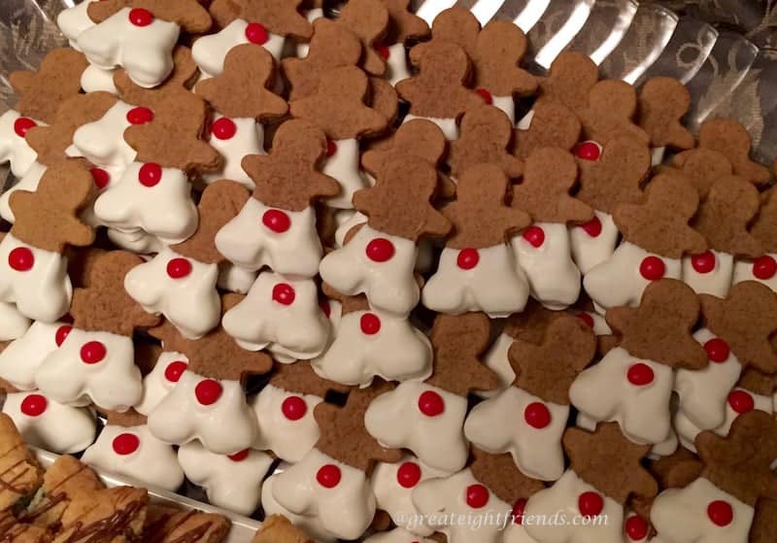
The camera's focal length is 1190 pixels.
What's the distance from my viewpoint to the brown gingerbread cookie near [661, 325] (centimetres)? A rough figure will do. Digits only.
46
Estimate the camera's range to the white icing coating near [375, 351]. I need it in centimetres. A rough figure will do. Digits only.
47
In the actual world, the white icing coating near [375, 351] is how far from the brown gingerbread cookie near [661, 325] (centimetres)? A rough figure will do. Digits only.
11
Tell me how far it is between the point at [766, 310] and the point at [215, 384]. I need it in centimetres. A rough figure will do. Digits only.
22
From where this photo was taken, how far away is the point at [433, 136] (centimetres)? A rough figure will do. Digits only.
48
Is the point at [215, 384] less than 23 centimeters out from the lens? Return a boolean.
False
